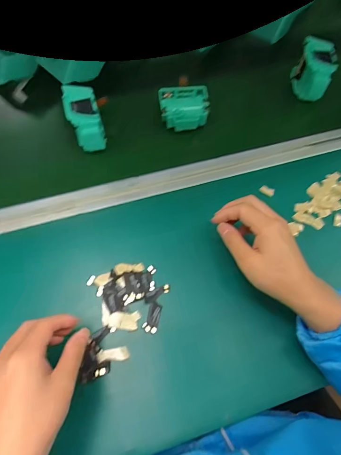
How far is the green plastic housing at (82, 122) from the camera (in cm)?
44.8
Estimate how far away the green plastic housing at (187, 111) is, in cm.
48.0
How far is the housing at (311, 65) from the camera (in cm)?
49.8
